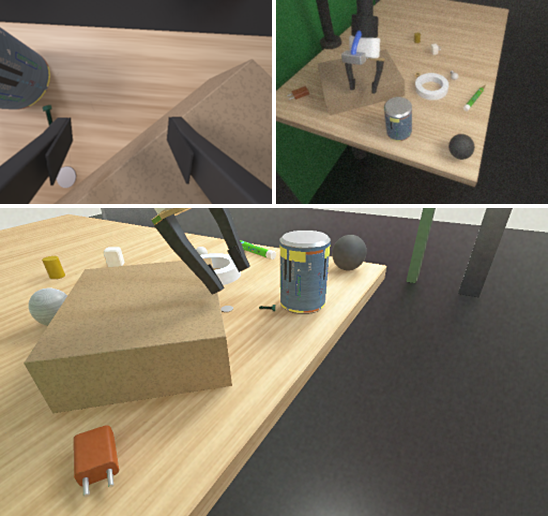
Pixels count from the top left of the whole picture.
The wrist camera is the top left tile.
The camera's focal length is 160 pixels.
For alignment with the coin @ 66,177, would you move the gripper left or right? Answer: Left.
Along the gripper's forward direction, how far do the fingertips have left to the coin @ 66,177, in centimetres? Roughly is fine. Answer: Approximately 5 centimetres.
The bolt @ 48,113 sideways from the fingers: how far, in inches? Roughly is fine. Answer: 3 inches to the left.
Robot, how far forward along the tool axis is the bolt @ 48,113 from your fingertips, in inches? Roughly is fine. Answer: Approximately 3 inches.
